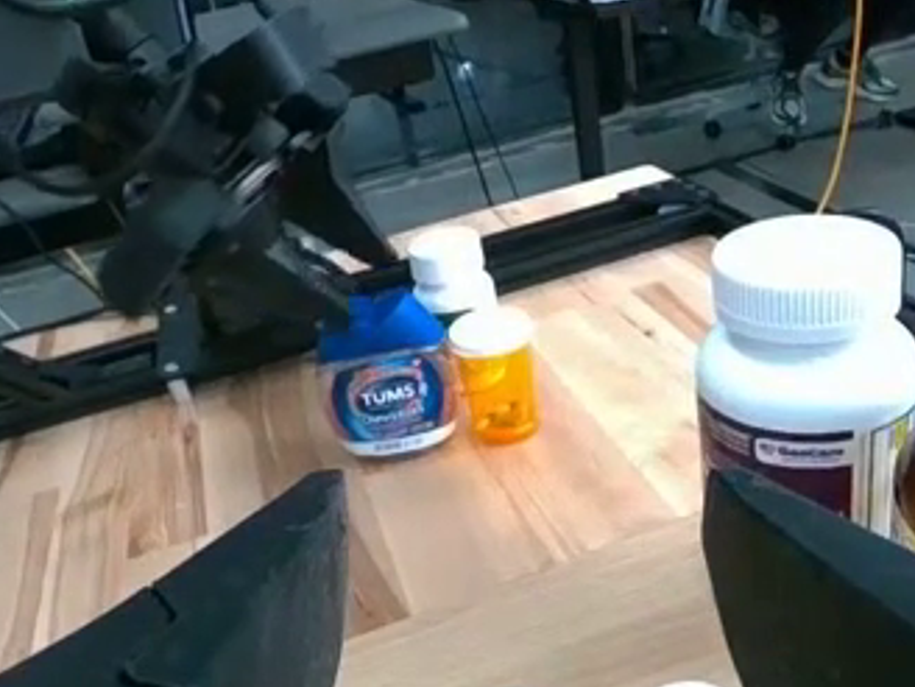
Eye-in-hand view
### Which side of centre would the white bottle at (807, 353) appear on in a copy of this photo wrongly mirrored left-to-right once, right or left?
left

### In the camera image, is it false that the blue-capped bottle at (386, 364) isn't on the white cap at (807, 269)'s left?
yes

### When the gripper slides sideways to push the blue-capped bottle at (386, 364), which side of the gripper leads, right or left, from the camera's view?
left

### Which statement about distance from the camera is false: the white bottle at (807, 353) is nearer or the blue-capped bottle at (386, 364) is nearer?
the blue-capped bottle is nearer

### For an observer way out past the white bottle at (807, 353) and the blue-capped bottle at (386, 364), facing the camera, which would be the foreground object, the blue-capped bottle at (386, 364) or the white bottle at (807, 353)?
the blue-capped bottle

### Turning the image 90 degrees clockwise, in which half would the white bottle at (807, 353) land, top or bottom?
bottom

